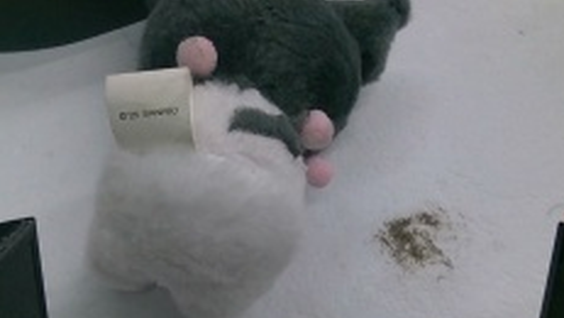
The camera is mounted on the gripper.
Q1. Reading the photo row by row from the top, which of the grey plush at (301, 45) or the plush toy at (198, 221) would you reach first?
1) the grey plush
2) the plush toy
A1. 1

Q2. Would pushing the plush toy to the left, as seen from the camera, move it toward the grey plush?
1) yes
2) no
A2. 2

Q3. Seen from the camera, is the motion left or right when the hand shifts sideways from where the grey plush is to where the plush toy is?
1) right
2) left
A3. 2

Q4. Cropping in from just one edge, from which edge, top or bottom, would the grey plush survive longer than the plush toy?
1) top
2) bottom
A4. 2

